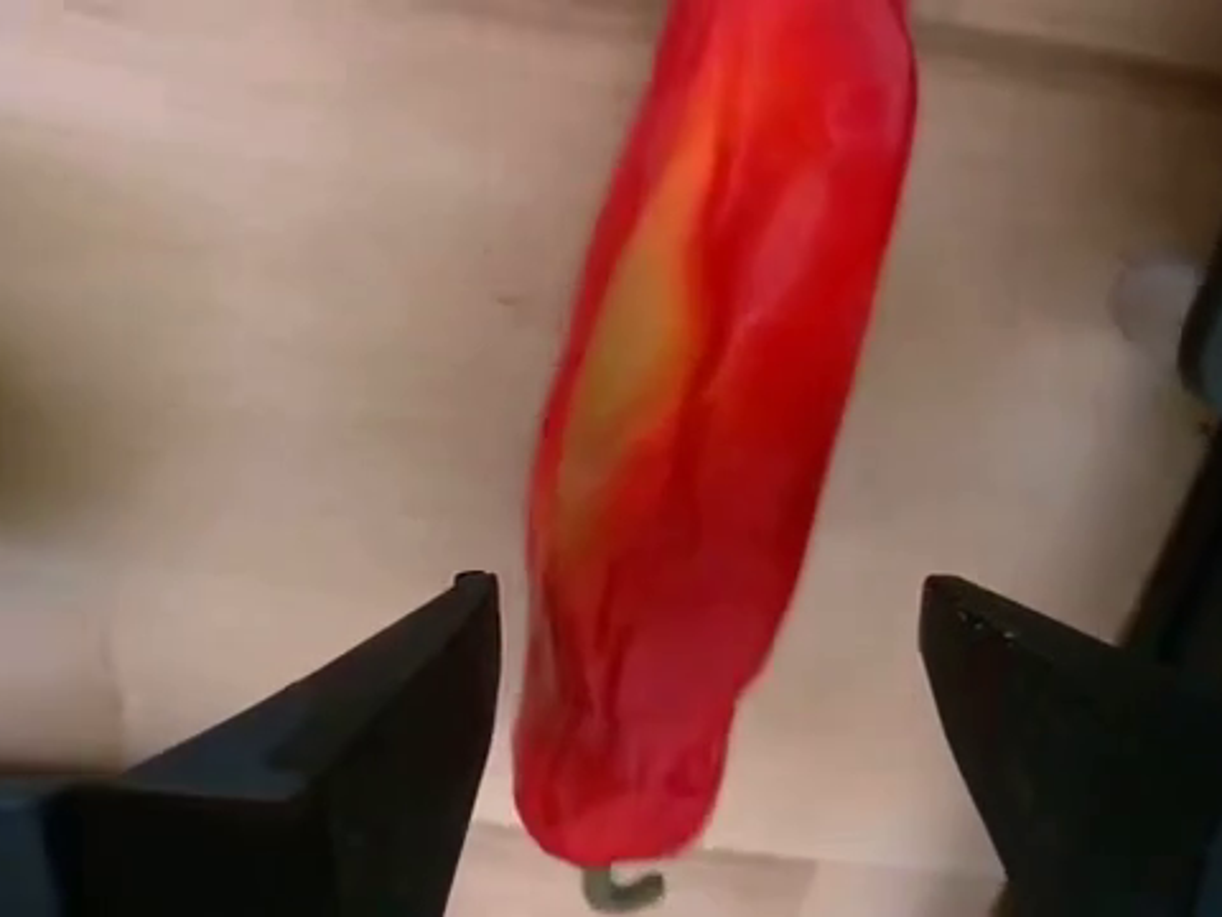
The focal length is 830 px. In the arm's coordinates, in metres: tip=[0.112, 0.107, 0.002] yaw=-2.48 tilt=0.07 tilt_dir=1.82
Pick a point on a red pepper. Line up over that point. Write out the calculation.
Red pepper: pixel (691, 431)
Going straight down, the gripper lands at: (724, 605)
Gap right in the image: about -0.005 m
Gap up in the image: about 0.028 m
Image right, in the arm's axes = (cos(yaw), sin(yaw)) = (cos(-2.48), sin(-2.48)) = (-0.789, -0.614)
Image up, in the arm's axes = (-sin(yaw), cos(yaw)) = (0.614, -0.789)
Move = gap right * image right + gap up * image up = -0.005 * (-0.789, -0.614) + 0.028 * (0.614, -0.789) = (0.021, -0.019) m
Target = tip + move = (0.112, 0.107) + (0.021, -0.019) = (0.133, 0.088) m
Distance to move = sqrt(0.021^2 + (-0.019)^2) = 0.028 m
Already lined up (within 0.02 m)? 0.028 >= 0.02, so no
